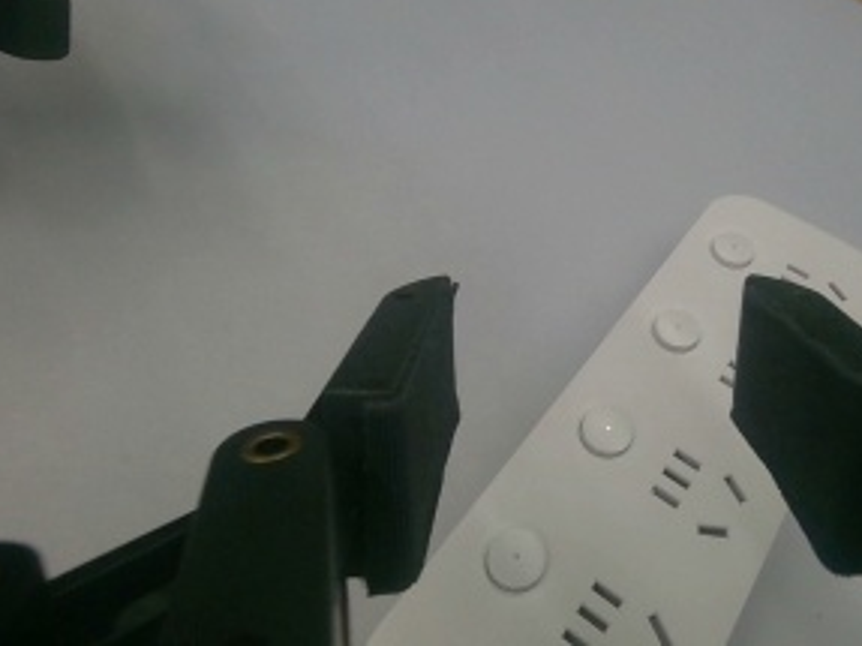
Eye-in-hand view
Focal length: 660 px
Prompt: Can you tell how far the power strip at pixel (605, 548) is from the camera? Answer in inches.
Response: 6.4 in

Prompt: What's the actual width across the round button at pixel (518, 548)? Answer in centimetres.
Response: 1.5 cm

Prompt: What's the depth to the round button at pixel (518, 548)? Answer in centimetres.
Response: 15.9 cm

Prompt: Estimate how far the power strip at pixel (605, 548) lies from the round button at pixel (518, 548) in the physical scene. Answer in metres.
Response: 0.022 m

